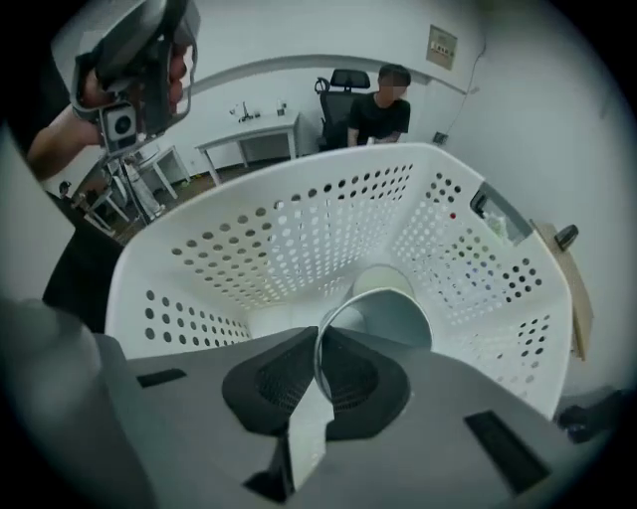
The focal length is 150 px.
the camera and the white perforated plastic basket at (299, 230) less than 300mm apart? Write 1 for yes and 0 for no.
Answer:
1
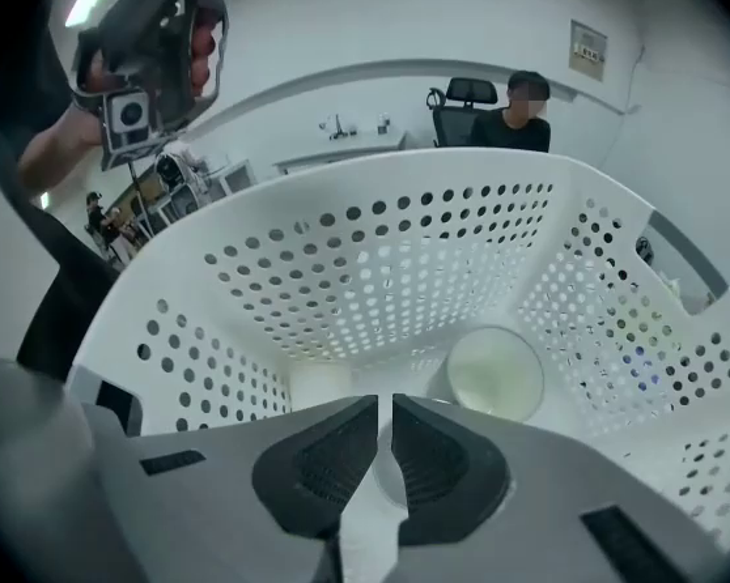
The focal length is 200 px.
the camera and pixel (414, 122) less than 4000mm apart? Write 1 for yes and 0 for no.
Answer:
1
